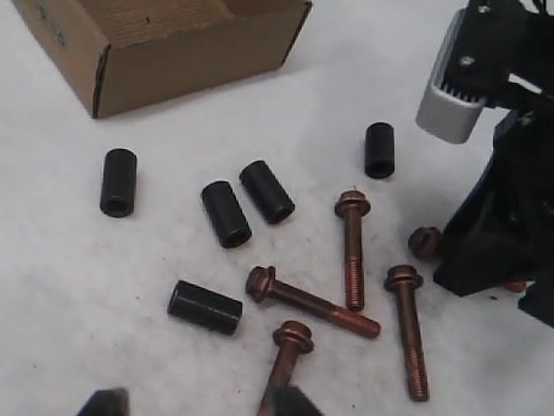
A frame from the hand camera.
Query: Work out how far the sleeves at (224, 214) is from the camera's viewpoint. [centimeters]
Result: 31.7 centimeters
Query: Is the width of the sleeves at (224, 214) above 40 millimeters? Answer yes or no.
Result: no
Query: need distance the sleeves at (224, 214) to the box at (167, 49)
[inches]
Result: 3.9 inches
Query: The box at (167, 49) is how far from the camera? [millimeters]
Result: 333 millimeters
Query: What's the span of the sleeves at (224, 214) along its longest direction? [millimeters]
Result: 36 millimeters
